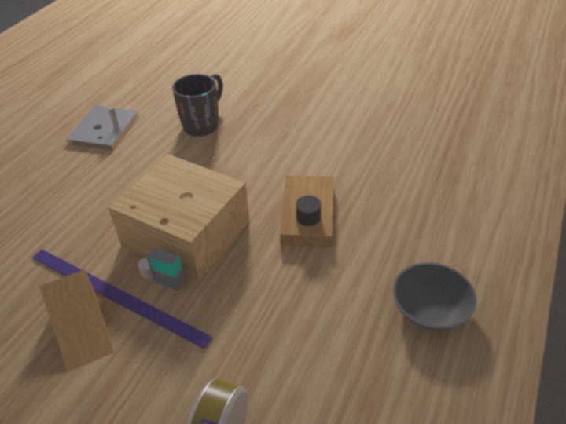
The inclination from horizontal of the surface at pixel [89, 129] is 1 degree.
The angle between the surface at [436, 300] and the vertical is 90 degrees.
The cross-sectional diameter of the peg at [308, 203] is 3.5 centimetres.
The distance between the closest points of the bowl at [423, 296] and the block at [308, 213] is 10.6 centimetres.
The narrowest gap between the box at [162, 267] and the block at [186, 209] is 0.9 centimetres.
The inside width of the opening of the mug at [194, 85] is 6.5 centimetres.
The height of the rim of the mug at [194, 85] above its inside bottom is 7.8 centimetres.
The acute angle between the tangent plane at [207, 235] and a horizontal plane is 90 degrees.
